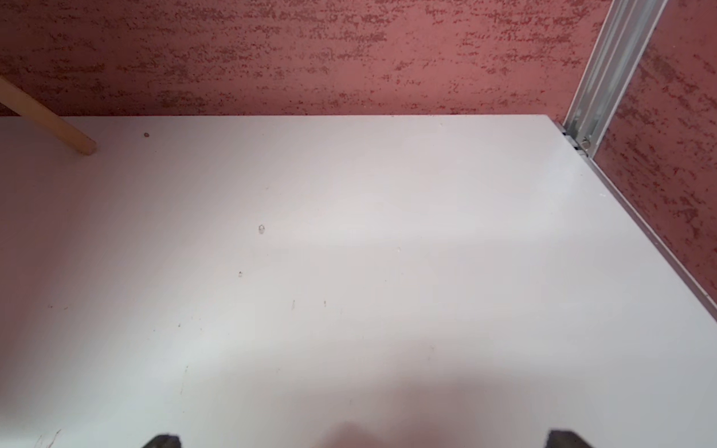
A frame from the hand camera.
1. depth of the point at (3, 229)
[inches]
Approximately 11.6 in
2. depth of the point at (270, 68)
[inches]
Approximately 16.3 in
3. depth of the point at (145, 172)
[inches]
Approximately 13.7 in
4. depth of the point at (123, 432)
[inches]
Approximately 7.6 in
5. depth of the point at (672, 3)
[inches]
Approximately 14.3 in
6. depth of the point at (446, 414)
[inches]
Approximately 8.1 in
